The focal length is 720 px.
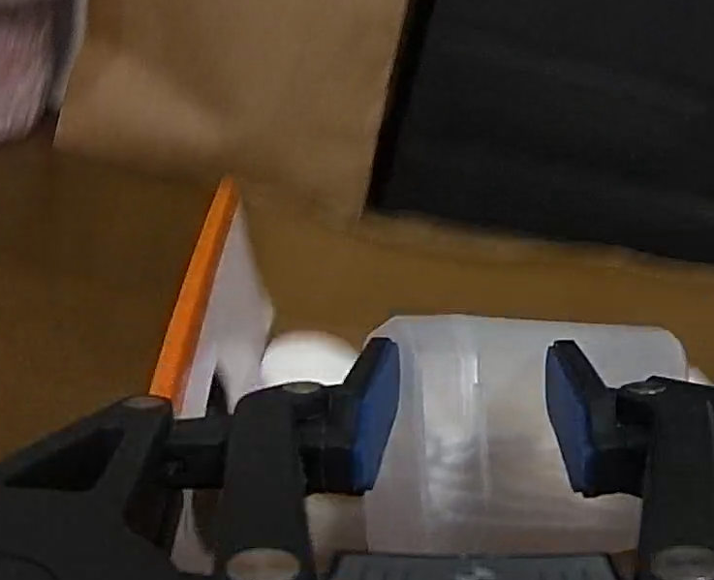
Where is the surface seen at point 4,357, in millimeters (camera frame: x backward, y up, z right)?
(-273, -32, -146)

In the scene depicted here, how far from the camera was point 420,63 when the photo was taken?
374mm

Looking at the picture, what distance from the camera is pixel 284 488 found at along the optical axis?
8.1 cm

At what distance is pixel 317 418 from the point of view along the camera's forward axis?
10.8 cm

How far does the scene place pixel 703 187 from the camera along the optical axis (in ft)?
1.34

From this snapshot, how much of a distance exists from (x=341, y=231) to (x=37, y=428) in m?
0.15

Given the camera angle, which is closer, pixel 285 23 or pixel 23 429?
pixel 23 429

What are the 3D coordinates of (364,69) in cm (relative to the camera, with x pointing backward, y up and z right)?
(-40.0, 12.5, 0.3)

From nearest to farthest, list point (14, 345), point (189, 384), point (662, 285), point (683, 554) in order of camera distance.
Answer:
point (683, 554), point (189, 384), point (14, 345), point (662, 285)

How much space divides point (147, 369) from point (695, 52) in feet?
1.09

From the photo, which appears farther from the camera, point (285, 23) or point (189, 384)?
point (285, 23)

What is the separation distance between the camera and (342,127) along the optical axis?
414mm

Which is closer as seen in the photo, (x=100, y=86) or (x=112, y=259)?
(x=112, y=259)

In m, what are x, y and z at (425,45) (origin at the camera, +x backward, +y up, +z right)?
(-0.369, 0.130, 0.035)

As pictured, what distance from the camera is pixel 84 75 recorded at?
0.43 m

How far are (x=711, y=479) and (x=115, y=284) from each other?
30.0 cm

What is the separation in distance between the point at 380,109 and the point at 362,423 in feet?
1.06

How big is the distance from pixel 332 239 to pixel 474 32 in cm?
15.0

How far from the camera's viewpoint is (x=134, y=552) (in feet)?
0.22

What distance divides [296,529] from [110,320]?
259mm

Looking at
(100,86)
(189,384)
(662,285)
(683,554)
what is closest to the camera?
(683,554)

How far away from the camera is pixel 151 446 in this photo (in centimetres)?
9.1

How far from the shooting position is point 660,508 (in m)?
0.07
